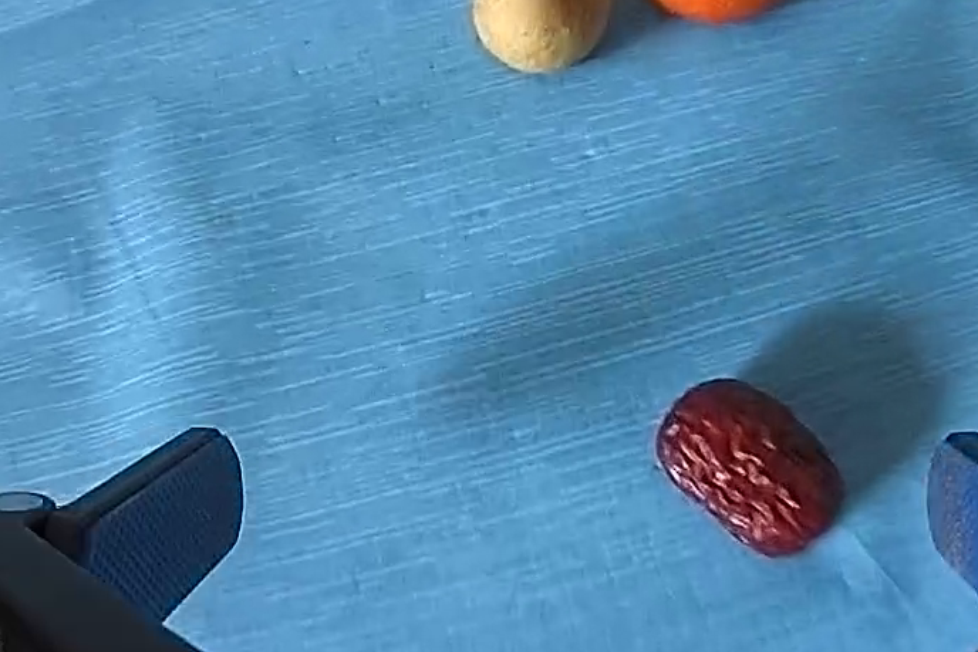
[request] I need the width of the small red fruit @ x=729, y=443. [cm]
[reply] 2.0
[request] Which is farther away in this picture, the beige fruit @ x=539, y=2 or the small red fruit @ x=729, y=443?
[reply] beige fruit
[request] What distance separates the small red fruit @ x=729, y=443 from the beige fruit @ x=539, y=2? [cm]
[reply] 8.8
